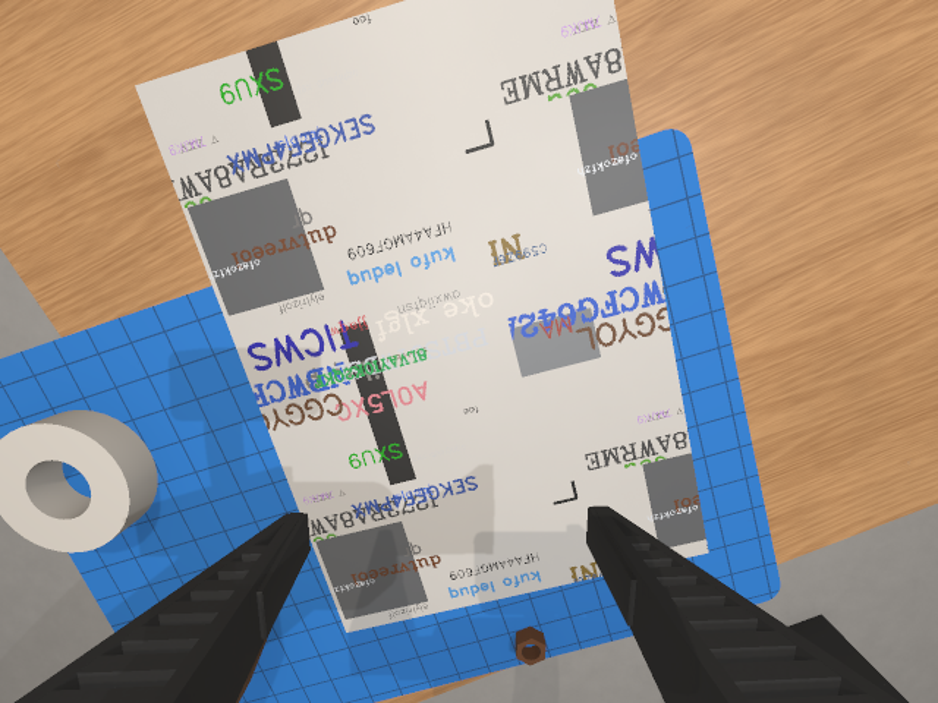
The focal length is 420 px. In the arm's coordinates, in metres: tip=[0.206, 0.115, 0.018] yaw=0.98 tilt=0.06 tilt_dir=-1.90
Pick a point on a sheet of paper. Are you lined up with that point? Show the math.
Sheet of paper: at (441, 292)
Where the gripper would land: (458, 426)
Offset right in the picture ≈ -0.009 m
Offset up in the picture ≈ 0.069 m
Picture right, in the arm's axes = (cos(yaw), sin(yaw)) = (cos(0.98), sin(0.98)) = (0.557, 0.830)
Picture up, in the arm's axes = (-sin(yaw), cos(yaw)) = (-0.830, 0.557)
Move = offset right × picture right + offset up × picture up = -0.009 × (0.557, 0.830) + 0.069 × (-0.830, 0.557) = (-0.062, 0.031) m
Target = tip + move = (0.206, 0.115) + (-0.062, 0.031) = (0.144, 0.146) m
Length of the move = √((-0.062)² + 0.031²) = 0.069 m
Lined up (within 0.02 m)? 0.069 ≥ 0.02, so no
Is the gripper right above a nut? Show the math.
Nut: at (532, 651)
Where the gripper would land: (458, 426)
Offset right in the picture ≈ 0.042 m
Offset up in the picture ≈ -0.136 m
Picture right, in the arm's axes = (cos(yaw), sin(yaw)) = (cos(0.98), sin(0.98)) = (0.557, 0.830)
Picture up, in the arm's axes = (-sin(yaw), cos(yaw)) = (-0.830, 0.557)
Move = offset right × picture right + offset up × picture up = 0.042 × (0.557, 0.830) + (-0.136) × (-0.830, 0.557) = (0.136, -0.041) m
Target = tip + move = (0.206, 0.115) + (0.136, -0.041) = (0.342, 0.074) m
Length of the move = √(0.136² + (-0.041)²) = 0.142 m
Lined up (within 0.02 m)? 0.142 ≥ 0.02, so no
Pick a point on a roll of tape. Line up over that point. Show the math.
Roll of tape: at (50, 494)
Where the gripper would land: (458, 426)
Offset right in the picture ≈ -0.211 m
Offset up in the picture ≈ -0.034 m
Picture right, in the arm's axes = (cos(yaw), sin(yaw)) = (cos(0.98), sin(0.98)) = (0.557, 0.830)
Picture up, in the arm's axes = (-sin(yaw), cos(yaw)) = (-0.830, 0.557)
Move = offset right × picture right + offset up × picture up = -0.211 × (0.557, 0.830) + (-0.034) × (-0.830, 0.557) = (-0.089, -0.194) m
Target = tip + move = (0.206, 0.115) + (-0.089, -0.194) = (0.117, -0.079) m
Length of the move = √((-0.089)² + (-0.194)²) = 0.213 m
Lined up before moving (within 0.02 m)? 0.213 ≥ 0.02, so no
